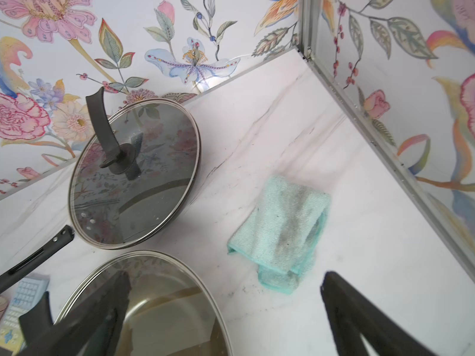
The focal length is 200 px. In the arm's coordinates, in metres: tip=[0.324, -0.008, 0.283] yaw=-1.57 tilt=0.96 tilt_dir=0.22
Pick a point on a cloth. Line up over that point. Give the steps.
Cloth: at (283, 230)
Spot straight below the gripper: (275, 280)
Gap right in the image ≈ 0.021 m
Gap up in the image ≈ 0.065 m
Image right, in the arm's axes = (cos(yaw), sin(yaw)) = (cos(-1.57), sin(-1.57)) = (0.001, -1.000)
Image up, in the arm's axes = (-sin(yaw), cos(yaw)) = (1.000, 0.001)
Move = gap right × image right + gap up × image up = 0.021 × (0.001, -1.000) + 0.065 × (1.000, 0.001) = (0.065, -0.021) m
New position = tip + move = (0.324, -0.008) + (0.065, -0.021) = (0.389, -0.029) m
Length of the move = √(0.065² + (-0.021)²) = 0.068 m
Lined up to begin with (within 0.02 m)? 0.068 ≥ 0.02, so no
